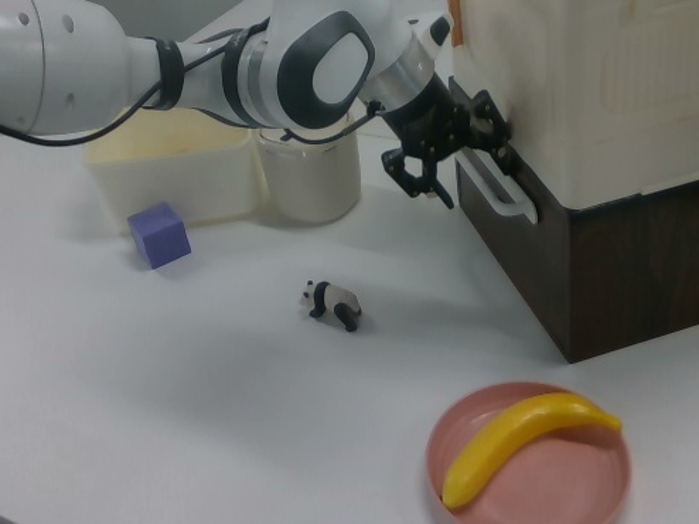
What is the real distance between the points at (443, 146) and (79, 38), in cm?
44.1
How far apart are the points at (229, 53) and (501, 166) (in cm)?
33.8
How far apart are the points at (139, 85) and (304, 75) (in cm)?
15.1
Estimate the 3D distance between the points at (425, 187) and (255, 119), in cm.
24.3
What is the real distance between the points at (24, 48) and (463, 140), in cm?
48.6
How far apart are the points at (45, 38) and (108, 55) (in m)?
0.05
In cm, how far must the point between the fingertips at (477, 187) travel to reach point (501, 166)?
4.3
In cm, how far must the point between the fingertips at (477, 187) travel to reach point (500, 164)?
4.4
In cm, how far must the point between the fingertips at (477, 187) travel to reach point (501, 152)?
5.7
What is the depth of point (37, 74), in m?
0.60
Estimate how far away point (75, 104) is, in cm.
62.3
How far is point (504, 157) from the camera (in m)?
0.97
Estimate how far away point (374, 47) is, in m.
0.82
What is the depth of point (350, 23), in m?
0.78
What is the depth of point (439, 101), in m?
0.89
